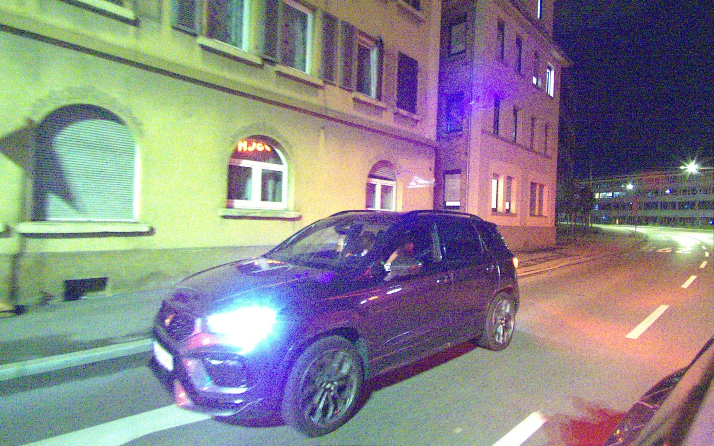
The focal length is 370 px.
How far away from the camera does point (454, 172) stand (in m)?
15.5

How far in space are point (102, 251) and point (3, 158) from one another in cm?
176

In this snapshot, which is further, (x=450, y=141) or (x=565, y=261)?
(x=450, y=141)

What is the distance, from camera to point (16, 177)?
5.25 metres

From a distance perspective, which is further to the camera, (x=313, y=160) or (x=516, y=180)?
(x=516, y=180)

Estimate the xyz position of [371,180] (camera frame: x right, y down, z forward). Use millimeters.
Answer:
(555, -1055, 10696)

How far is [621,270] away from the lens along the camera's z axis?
11.3m

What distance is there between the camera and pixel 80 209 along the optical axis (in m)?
5.96

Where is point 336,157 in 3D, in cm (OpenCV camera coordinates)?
(-40, -149, 938)

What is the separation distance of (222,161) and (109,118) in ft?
6.46

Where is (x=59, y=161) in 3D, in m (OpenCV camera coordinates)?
(-4.55, -0.86, 5.74)

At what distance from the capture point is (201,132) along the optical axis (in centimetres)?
702

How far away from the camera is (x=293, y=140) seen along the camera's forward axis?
848cm

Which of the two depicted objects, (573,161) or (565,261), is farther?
(573,161)

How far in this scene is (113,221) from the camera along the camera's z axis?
19.6 feet

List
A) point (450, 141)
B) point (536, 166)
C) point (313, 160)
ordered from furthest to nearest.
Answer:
point (536, 166) > point (450, 141) > point (313, 160)

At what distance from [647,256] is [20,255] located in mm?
20187

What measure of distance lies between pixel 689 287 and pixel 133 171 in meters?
12.0

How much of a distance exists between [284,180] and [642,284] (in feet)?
29.5

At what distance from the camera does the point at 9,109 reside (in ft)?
17.0

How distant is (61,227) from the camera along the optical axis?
554 cm

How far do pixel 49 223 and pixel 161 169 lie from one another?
5.88ft

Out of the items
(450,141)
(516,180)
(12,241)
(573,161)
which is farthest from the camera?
(573,161)
